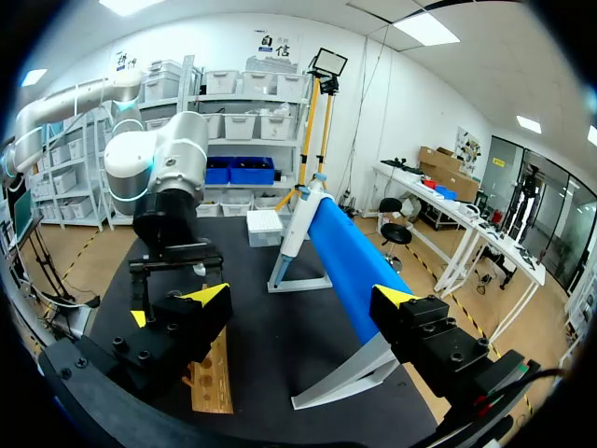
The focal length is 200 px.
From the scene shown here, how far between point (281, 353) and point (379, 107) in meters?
2.90

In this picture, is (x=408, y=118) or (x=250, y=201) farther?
(x=408, y=118)

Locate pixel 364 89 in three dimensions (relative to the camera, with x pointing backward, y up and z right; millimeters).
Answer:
(-2120, 1711, 820)

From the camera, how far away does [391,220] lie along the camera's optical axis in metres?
2.14

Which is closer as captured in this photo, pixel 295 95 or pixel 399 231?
pixel 295 95

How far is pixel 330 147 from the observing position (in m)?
2.40

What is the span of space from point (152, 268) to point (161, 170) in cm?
13.2

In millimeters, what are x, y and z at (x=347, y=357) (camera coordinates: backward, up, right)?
(-306, -273, 88)

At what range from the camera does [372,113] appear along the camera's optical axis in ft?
7.62

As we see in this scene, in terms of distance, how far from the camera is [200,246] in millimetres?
214

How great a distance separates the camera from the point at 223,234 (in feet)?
2.09

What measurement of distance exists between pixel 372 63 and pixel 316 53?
811 mm

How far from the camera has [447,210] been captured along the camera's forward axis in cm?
135.8

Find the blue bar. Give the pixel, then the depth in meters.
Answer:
(351, 267), 0.200 meters

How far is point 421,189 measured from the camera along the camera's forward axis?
5.449ft

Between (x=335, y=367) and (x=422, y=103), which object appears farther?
(x=422, y=103)

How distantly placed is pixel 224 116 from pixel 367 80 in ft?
6.21

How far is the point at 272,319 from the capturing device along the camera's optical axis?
38.0 cm
